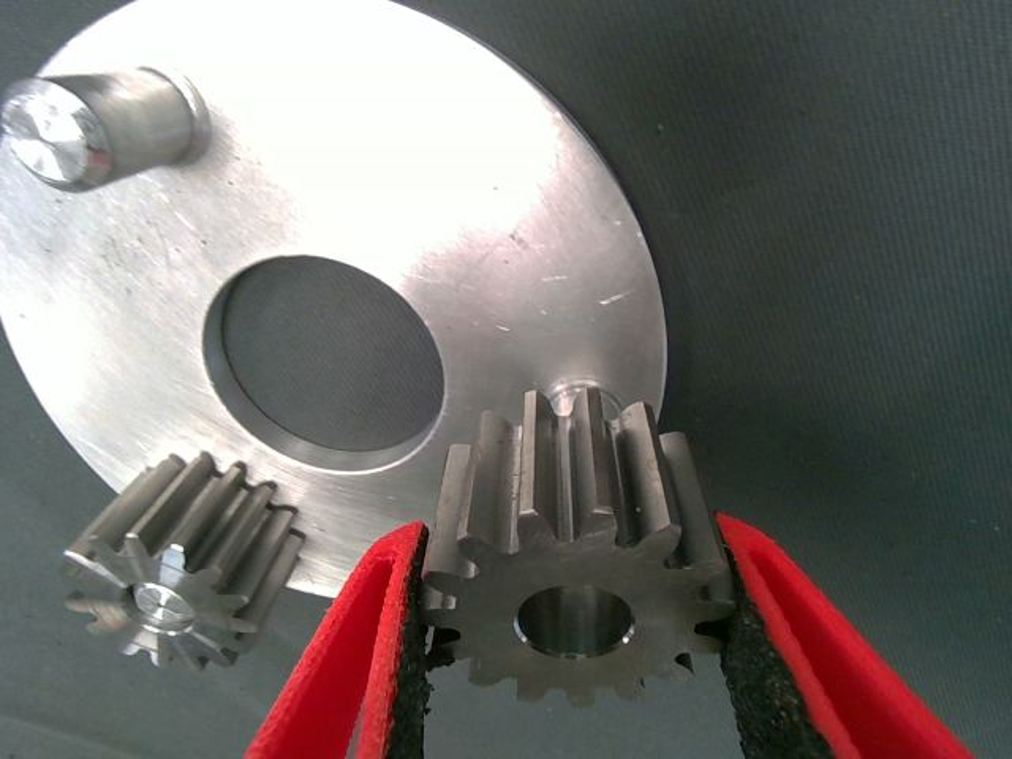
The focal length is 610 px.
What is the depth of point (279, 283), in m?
0.12
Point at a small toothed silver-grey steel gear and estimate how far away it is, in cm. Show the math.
Position in the image: (181, 568)
Endpoints: (121, 651), (243, 468)
Span in the image = √((243 - 121)² + (651 - 468)²) = 220 px
Physical span ≈ 4.5 cm
Depth = focal length × physical span / span in the image = 610 × 4.5 / 220 = 12.5 cm
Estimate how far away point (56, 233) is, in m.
0.11
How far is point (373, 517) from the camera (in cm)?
14.2
